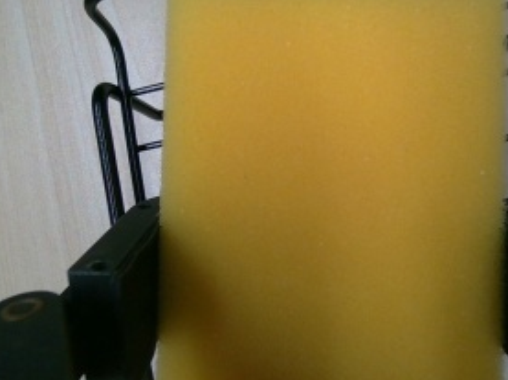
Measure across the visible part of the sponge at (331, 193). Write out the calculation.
Real size ≈ 6.0 cm
Edge pixels: (162, 191), (503, 196)
Size in pixels = √((503 − 162)² + (196 − 191)²) = 341 px
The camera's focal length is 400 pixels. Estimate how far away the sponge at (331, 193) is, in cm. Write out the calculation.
Depth = focal length × real size ÷ size in pixels = 400 × 6.0 ÷ 341 = 7.0 cm
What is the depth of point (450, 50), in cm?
6.8
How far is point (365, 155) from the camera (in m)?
0.07
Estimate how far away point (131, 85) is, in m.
0.16
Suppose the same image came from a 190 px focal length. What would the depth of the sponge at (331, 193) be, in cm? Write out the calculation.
Depth = focal length × real size ÷ size in pixels = 190 × 6.0 ÷ 341 = 3.3 cm
